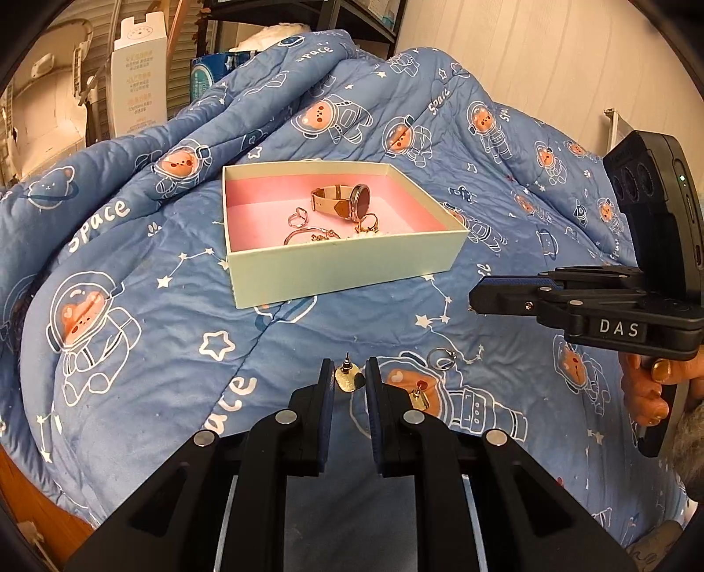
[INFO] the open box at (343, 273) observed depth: 0.194 m
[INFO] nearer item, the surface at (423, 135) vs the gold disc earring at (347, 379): the gold disc earring at (347, 379)
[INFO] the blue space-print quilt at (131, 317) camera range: 0.138 m
